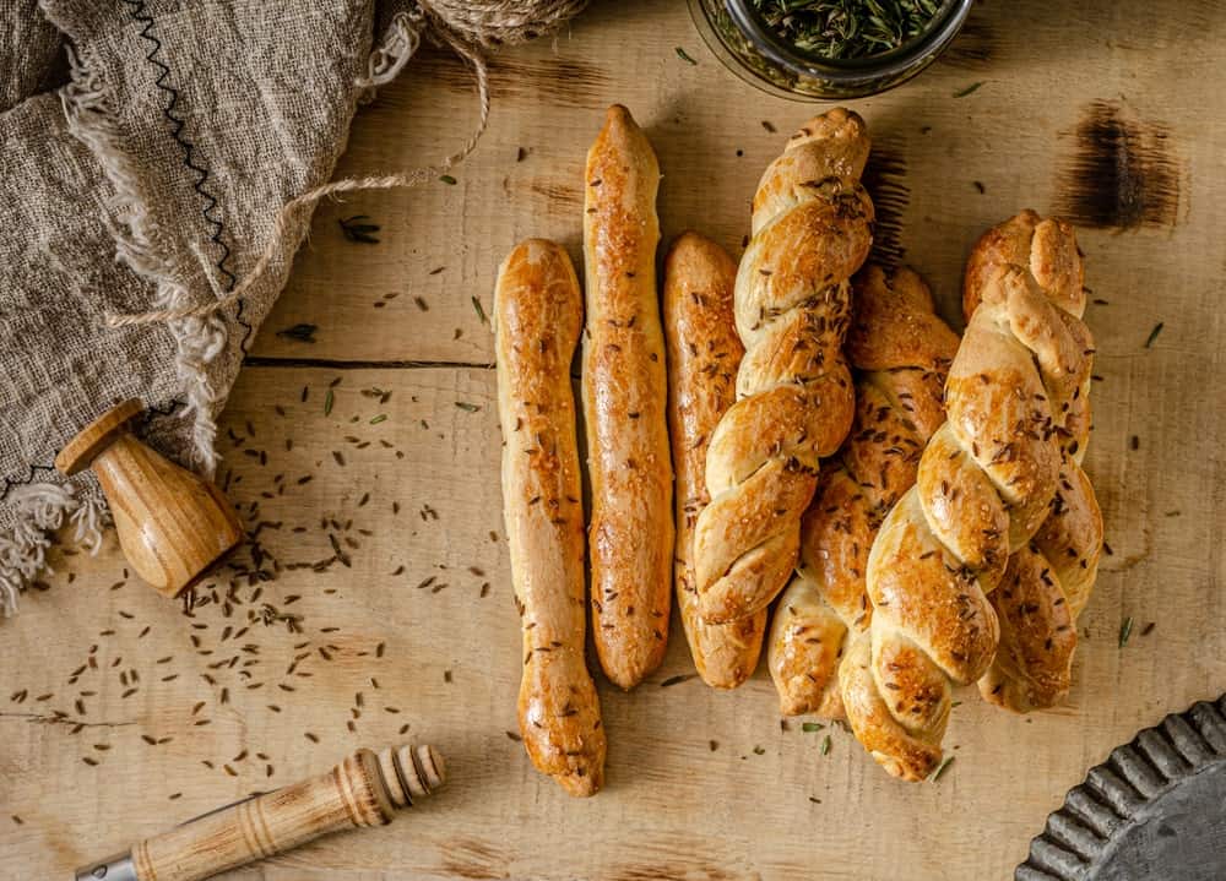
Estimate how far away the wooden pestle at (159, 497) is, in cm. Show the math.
Edges: (85, 426), (209, 568)
Physical size ≈ 6.2 cm
Size in the image = √((209 − 85)² + (568 − 426)²) = 189 px
Focal length ≈ 2110 px
Distance from the camera = focal length × physical size ÷ size in the image = 2110 × 6.2 ÷ 189 = 69.2 cm
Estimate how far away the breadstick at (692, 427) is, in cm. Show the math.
Edges: (686, 232), (729, 688)
Physical size ≈ 15.3 cm
Size in the image = √((729 − 686)² + (688 − 232)²) = 458 px
Distance from the camera = focal length × physical size ÷ size in the image = 2110 × 15.3 ÷ 458 = 70.5 cm
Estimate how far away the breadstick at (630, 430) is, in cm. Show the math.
Edges: (616, 104), (638, 684)
Physical size ≈ 19.4 cm
Size in the image = √((638 − 616)² + (684 − 104)²) = 580 px
Distance from the camera = focal length × physical size ÷ size in the image = 2110 × 19.4 ÷ 580 = 70.6 cm
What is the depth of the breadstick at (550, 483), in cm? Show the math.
Edges: (533, 238), (564, 791)
Physical size ≈ 18.6 cm
Size in the image = √((564 − 533)² + (791 − 238)²) = 554 px
Distance from the camera = focal length × physical size ÷ size in the image = 2110 × 18.6 ÷ 554 = 70.8 cm
